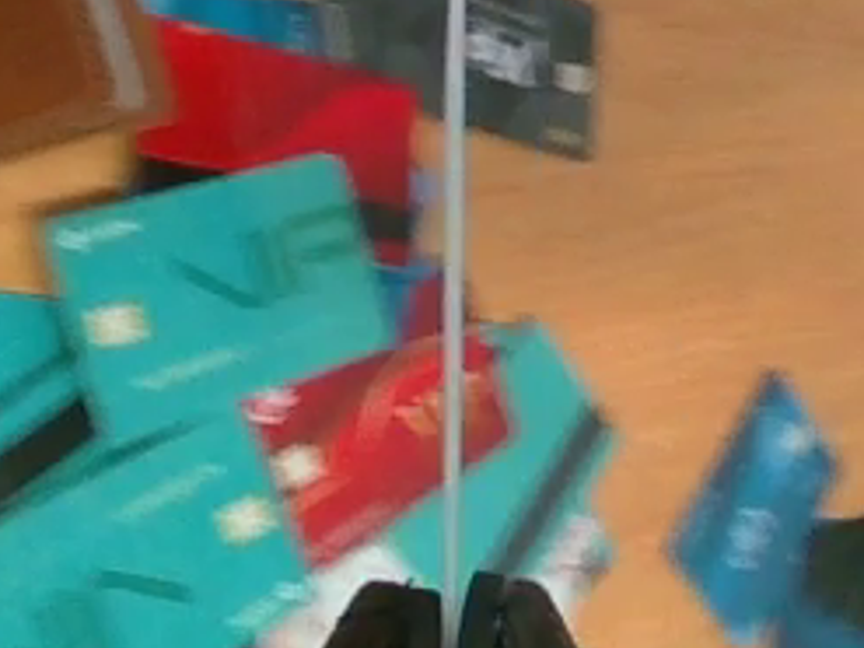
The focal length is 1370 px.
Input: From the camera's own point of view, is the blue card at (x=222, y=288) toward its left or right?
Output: left
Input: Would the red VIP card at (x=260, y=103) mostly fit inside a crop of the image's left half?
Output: yes
